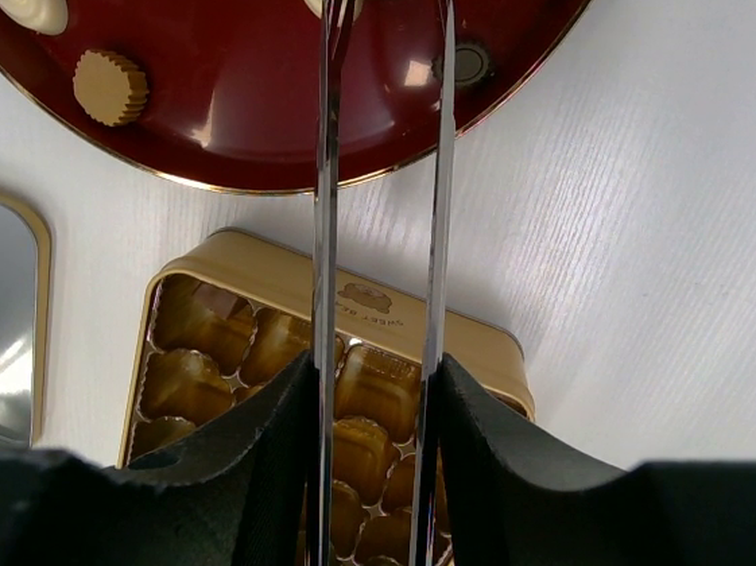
[request] The gold gridded tin seen at (x=225, y=321) gets reached by a sideways scan starting at the image centre if the scan goes which way, left or right?
(A) right (B) left
[reply] (B)
[request] Is more or less of the red plate seen at (x=225, y=51) found on the photo's left half than on its right half?
(A) more (B) less
[reply] (A)
[request] Where, left or right, would the red plate seen at (x=225, y=51) be in a left-right mirrored copy of the picture?
(A) right (B) left
[reply] (A)
